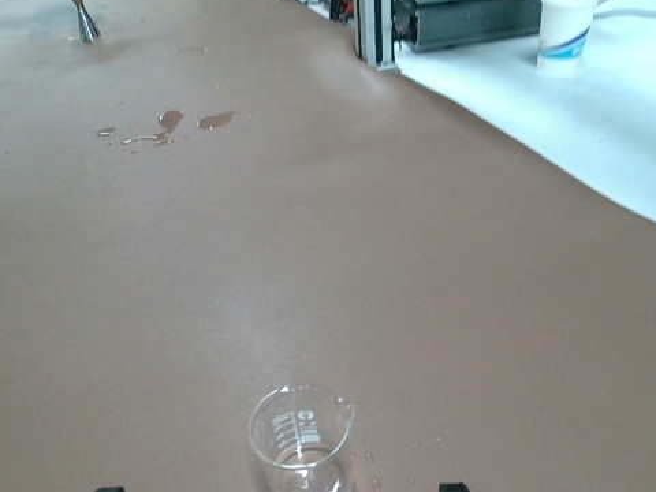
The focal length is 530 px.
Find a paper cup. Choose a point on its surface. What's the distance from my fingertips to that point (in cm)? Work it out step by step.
Where the fingertips would meet: at (285, 491), depth ≈ 16.4 cm
Paper cup: at (567, 8), depth ≈ 64.4 cm
Ahead = object depth - fingertip depth = 64.4 - 16.4 = 48.0 cm
Right of the fingertips ≈ 31.5 cm
Down from the fingertips ≈ -41.6 cm
Distance = √(ahead² + right² + down²) = √(48.0² + 31.5² + (-41.6)²) = 70.9 cm
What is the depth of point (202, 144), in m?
0.615
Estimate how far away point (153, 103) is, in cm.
73.1
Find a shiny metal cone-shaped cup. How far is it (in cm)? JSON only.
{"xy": [88, 26], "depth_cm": 104.6}
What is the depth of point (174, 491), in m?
0.287
